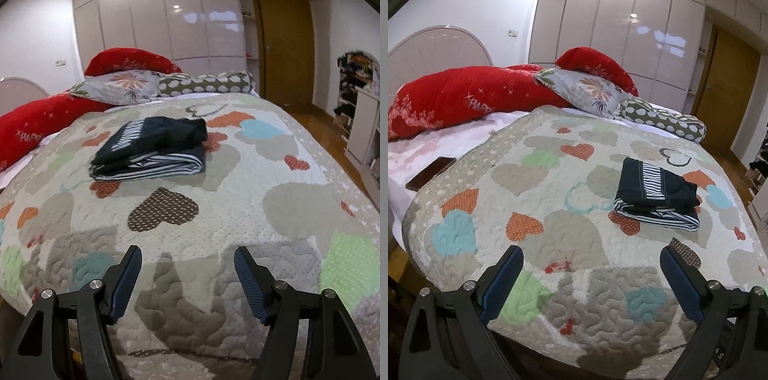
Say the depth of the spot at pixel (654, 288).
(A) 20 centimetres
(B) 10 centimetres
A

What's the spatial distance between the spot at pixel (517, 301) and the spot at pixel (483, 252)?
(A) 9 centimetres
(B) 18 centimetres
A

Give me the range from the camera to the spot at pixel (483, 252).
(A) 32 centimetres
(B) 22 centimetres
B

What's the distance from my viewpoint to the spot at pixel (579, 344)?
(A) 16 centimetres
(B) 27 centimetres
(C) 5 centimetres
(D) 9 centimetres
A

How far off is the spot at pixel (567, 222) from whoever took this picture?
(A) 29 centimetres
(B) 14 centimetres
A

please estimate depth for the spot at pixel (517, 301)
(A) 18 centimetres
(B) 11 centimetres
A

